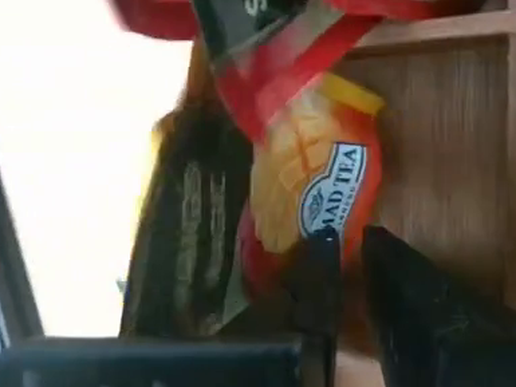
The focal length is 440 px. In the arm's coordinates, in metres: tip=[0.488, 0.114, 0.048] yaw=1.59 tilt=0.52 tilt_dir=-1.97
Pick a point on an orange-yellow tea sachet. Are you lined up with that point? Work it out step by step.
Orange-yellow tea sachet: pixel (315, 185)
Spot straight below the gripper: (398, 199)
Error right in the image ≈ -0.003 m
Error up in the image ≈ 0.015 m
Image right, in the arm's axes = (cos(yaw), sin(yaw)) = (cos(1.59), sin(1.59)) = (-0.019, 1.000)
Image up, in the arm's axes = (-sin(yaw), cos(yaw)) = (-1.000, -0.019)
Move = error right × image right + error up × image up = -0.003 × (-0.019, 1.000) + 0.015 × (-1.000, -0.019) = (-0.015, -0.003) m
Goal = tip + move = (0.488, 0.114) + (-0.015, -0.003) = (0.473, 0.111) m
Length of the move = √((-0.015)² + (-0.003)²) = 0.015 m
Lined up (within 0.02 m)? 0.015 < 0.02, so yes
